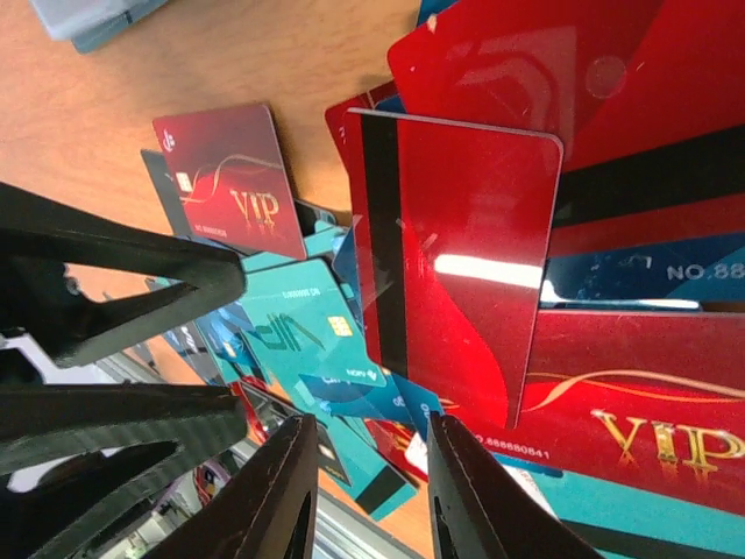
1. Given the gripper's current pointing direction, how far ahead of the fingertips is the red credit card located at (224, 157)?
approx. 10.2 centimeters
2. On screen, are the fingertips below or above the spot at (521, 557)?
above
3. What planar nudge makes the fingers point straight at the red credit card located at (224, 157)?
left 5.6 centimeters, then up 3.7 centimeters
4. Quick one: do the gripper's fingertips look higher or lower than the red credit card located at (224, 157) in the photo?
lower
